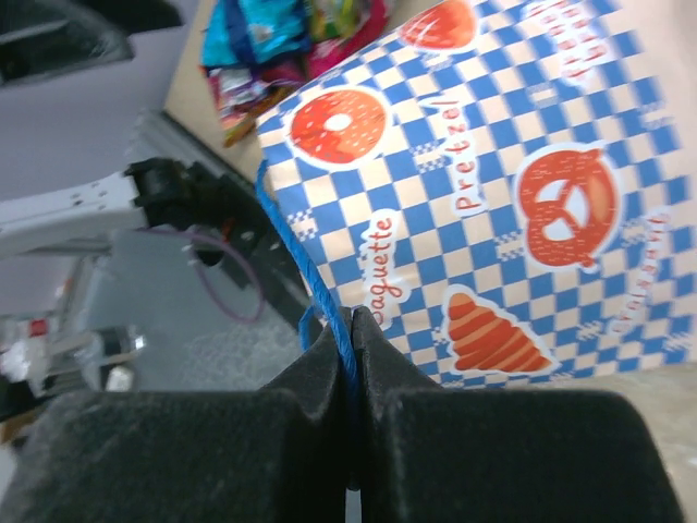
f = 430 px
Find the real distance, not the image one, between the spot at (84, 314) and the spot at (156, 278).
29.8cm
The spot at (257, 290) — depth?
64.2cm
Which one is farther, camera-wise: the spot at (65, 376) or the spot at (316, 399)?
The spot at (65, 376)
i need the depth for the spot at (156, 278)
79.5cm
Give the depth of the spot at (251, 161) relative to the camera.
65.8cm
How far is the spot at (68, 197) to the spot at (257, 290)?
26.8cm
